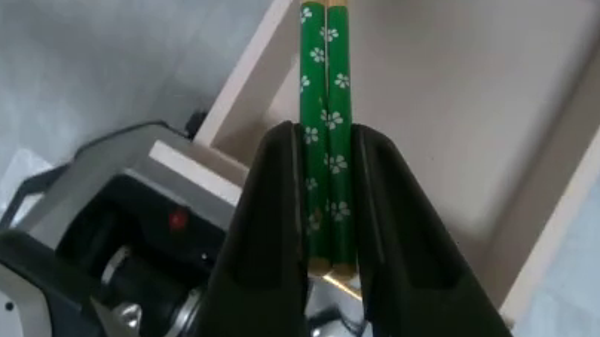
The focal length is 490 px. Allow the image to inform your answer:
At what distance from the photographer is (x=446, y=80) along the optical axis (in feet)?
2.014

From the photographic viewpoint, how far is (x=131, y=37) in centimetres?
104.0

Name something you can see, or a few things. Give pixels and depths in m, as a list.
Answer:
- open drawer (484, 169): 0.607 m

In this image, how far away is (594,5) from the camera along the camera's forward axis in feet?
1.858

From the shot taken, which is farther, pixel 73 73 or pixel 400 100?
pixel 73 73

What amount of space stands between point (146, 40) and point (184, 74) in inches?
4.65

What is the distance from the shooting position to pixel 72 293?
35.0 centimetres

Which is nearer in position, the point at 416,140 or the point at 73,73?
the point at 416,140

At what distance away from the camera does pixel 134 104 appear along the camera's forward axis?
1.038 m

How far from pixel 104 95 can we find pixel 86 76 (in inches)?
2.45

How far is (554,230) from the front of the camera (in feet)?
1.518

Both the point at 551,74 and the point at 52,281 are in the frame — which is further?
the point at 551,74

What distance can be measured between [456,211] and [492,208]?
1.65 inches

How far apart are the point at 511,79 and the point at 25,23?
1027 millimetres

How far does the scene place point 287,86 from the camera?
2.012 ft

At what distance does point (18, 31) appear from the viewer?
108.2 centimetres

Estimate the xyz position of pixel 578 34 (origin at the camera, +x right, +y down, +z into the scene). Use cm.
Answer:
(32.6, -15.8, 57.3)

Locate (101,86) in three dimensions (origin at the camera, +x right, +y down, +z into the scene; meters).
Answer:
(-0.435, -0.180, 1.050)
